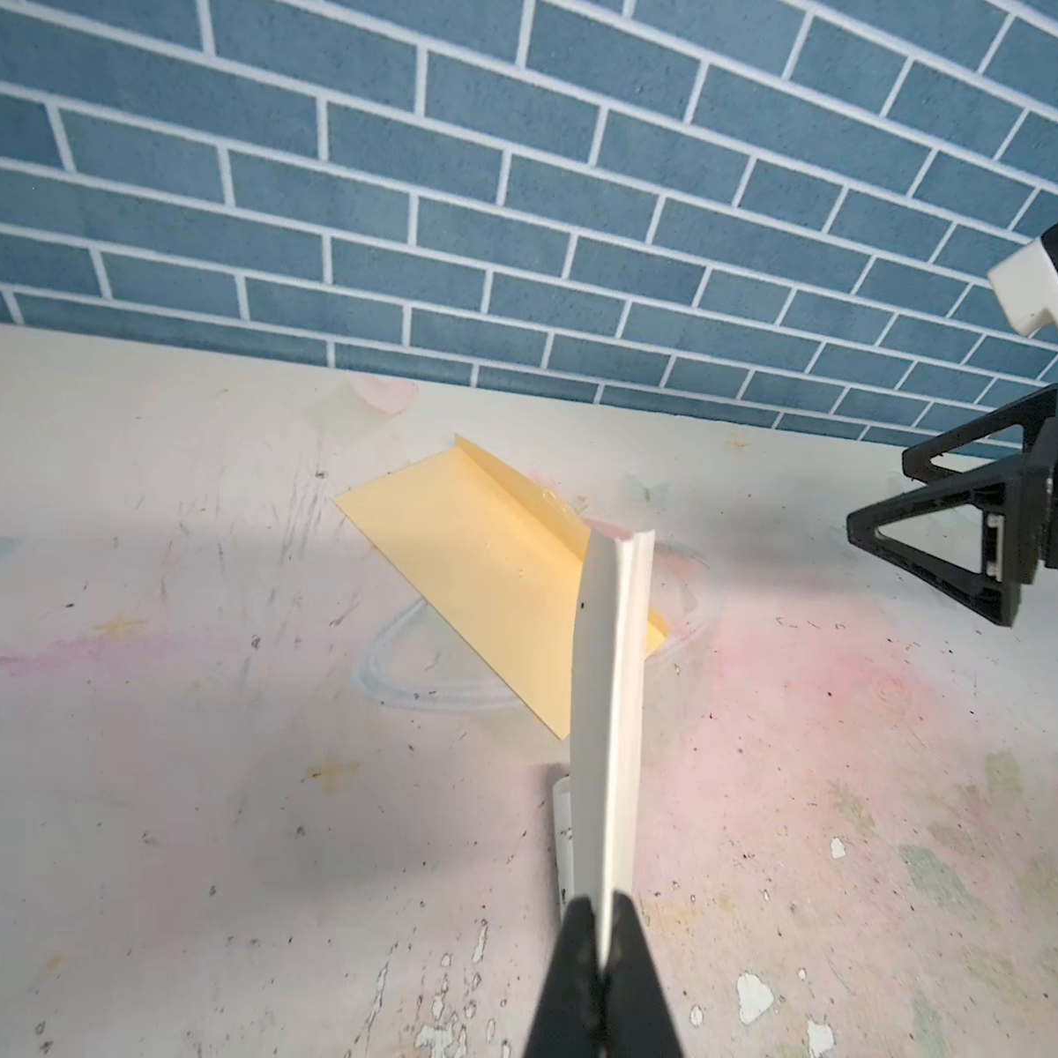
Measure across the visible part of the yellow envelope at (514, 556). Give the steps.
Real size ≈ 11.7 cm
Endpoints: (447, 621), (568, 506)
Size in pixels = √((568 − 447)² + (621 − 506)²) = 167 px
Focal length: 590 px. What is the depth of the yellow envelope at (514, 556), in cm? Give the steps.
Distance = focal length × real size ÷ size in pixels = 590 × 11.7 ÷ 167 = 41.3 cm
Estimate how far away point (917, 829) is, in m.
0.379
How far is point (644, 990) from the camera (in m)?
0.072
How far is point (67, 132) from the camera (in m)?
0.381
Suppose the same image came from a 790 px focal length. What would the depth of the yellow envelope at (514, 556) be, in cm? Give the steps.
Distance = focal length × real size ÷ size in pixels = 790 × 11.7 ÷ 167 = 55.3 cm
